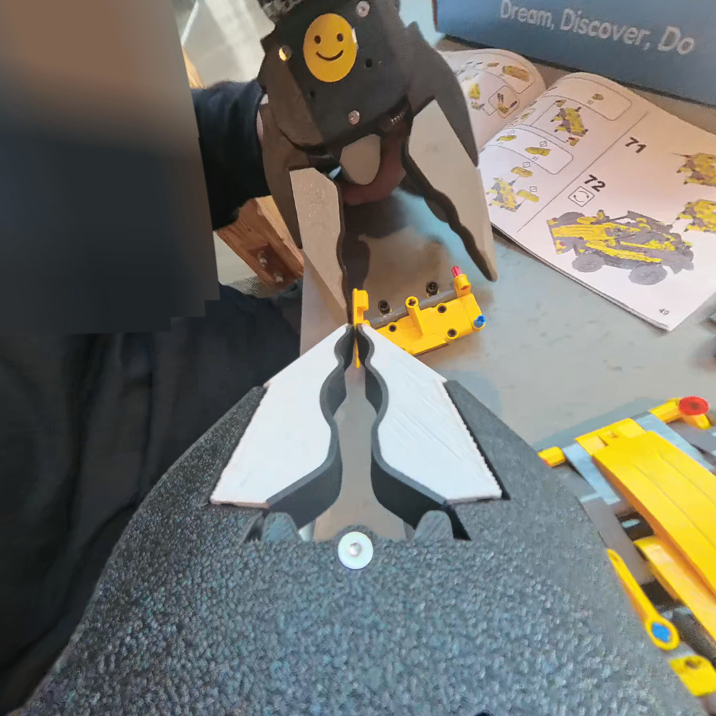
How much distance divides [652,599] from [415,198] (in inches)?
10.36

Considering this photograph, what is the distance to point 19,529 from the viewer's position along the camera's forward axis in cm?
14.4

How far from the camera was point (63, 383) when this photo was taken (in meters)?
0.169

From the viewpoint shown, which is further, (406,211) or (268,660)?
(406,211)

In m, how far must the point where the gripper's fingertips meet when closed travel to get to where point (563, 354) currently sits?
0.120

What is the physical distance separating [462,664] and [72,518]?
209mm

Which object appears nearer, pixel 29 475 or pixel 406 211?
pixel 29 475

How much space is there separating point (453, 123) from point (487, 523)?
18.4 centimetres

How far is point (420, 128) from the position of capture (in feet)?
0.515

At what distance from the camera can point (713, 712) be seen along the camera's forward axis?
0.073m

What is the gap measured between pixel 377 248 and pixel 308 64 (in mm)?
117

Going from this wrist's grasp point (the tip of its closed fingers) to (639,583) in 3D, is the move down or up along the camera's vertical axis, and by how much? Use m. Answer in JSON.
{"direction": "down", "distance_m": 0.091}

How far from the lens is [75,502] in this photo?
161 mm

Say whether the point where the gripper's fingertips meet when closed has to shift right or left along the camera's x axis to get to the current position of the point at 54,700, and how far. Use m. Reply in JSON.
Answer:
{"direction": "left", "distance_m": 0.040}

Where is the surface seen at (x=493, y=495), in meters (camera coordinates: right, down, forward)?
(0.029, 0.030, 0.065)

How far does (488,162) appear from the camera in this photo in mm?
220

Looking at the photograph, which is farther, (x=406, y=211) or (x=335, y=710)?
(x=406, y=211)

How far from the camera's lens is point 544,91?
24.1 centimetres

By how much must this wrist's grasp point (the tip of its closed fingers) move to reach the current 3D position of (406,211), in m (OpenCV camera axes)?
(0.040, -0.106, 0.093)

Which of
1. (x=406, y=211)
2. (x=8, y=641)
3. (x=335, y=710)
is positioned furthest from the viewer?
(x=406, y=211)

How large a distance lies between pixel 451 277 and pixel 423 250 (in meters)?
0.033

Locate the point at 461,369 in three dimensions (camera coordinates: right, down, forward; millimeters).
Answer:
(64, 7, 187)

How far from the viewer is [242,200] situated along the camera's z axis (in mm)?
327

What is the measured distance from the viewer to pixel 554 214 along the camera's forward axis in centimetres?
19.9

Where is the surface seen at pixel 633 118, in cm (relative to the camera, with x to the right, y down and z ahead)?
(18.3, -15.8, 19.9)

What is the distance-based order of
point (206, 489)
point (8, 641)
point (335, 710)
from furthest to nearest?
1. point (8, 641)
2. point (206, 489)
3. point (335, 710)

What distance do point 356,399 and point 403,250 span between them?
12.2 centimetres
